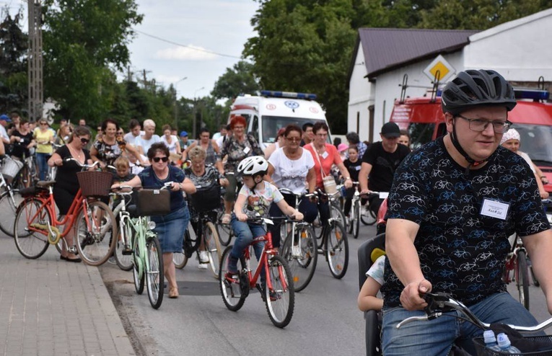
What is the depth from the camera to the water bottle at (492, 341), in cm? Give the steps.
Opposite edges: (487, 330), (492, 350)
Physical size across the view: about 6.9 cm
Apparent size = sqrt((492 - 487)^2 + (350 - 330)^2) = 21 px
Focal length: about 890 px
Depth = focal length * physical size / apparent size = 890 * 6.9 / 21 = 292.4 cm
